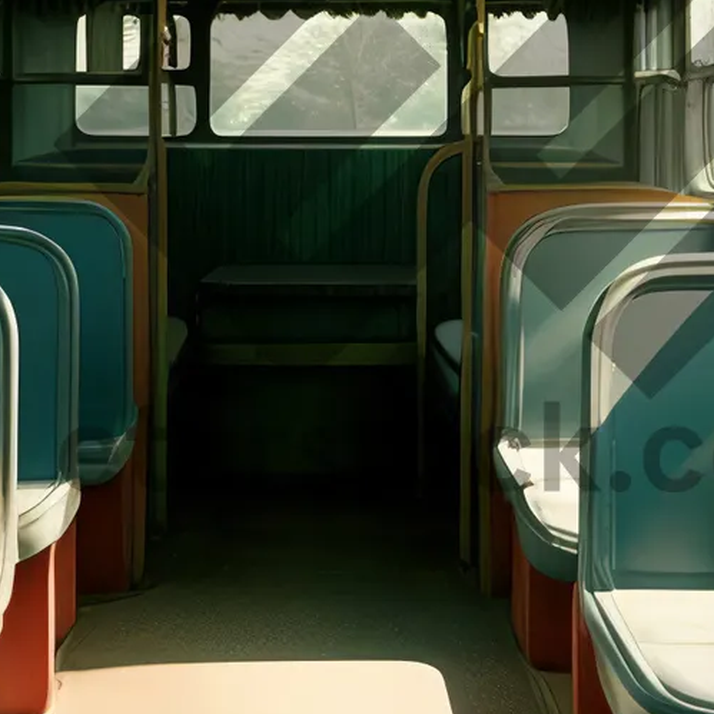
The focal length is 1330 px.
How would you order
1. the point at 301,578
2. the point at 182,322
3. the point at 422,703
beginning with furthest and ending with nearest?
1. the point at 182,322
2. the point at 301,578
3. the point at 422,703

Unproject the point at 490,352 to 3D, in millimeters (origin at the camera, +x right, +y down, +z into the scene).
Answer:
(396, -15, 3961)

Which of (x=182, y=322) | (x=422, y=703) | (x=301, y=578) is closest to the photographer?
(x=422, y=703)

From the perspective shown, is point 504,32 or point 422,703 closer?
point 422,703

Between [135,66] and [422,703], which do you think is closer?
[422,703]

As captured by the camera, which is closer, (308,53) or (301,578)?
(301,578)

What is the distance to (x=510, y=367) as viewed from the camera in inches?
139

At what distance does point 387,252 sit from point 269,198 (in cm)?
56

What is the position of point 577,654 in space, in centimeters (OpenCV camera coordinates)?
(47, 62, 287)

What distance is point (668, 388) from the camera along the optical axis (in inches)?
98.5

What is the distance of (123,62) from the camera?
5492mm

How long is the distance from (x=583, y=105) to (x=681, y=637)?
3.67m

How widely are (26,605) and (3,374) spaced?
0.83 m

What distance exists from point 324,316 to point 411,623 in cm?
175

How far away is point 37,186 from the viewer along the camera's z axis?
14.7 feet

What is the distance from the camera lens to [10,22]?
5.52 meters

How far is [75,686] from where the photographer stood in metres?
3.47

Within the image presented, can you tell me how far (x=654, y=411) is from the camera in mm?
2480

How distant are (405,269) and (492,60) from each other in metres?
0.95

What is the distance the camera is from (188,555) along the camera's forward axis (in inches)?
179

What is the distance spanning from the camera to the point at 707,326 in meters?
2.50

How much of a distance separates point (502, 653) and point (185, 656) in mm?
834

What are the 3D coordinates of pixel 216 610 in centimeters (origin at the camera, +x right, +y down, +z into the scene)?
(-40, 72, 402)
